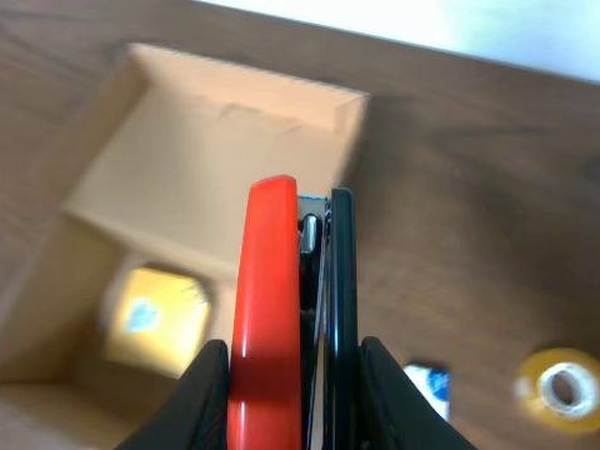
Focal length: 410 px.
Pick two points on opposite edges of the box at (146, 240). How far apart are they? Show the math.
Actual span: about 28.5 cm
Edges: (22, 422), (262, 71)
Apparent span = sqrt((262 - 22)^2 + (422 - 71)^2) = 425 px
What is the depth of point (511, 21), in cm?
36.3
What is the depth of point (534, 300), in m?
0.324
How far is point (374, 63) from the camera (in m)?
0.426
